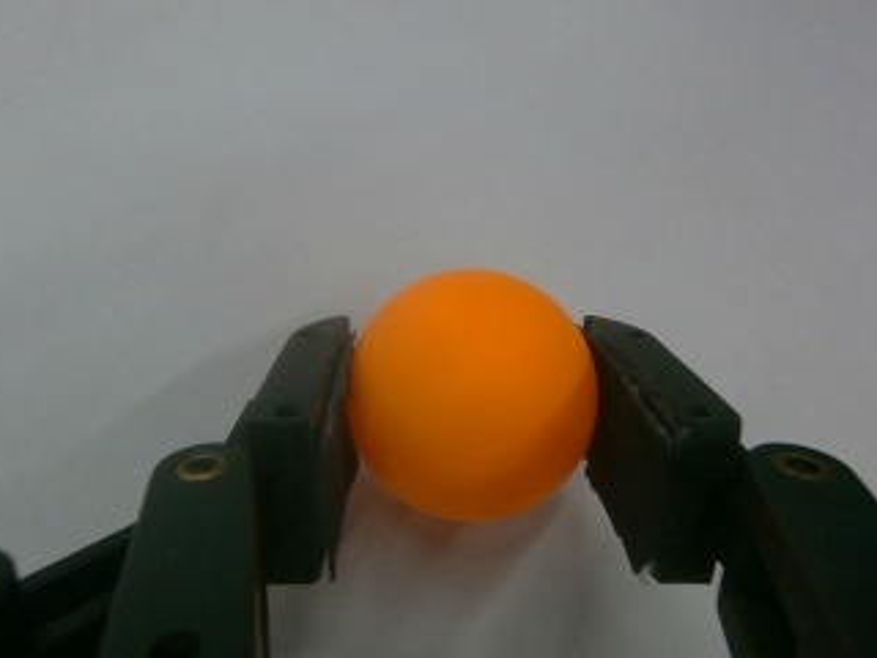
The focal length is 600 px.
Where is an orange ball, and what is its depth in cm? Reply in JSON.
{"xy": [475, 382], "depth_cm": 7.4}
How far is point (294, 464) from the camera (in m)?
0.07
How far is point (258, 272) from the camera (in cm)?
13.2
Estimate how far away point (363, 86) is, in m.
0.17
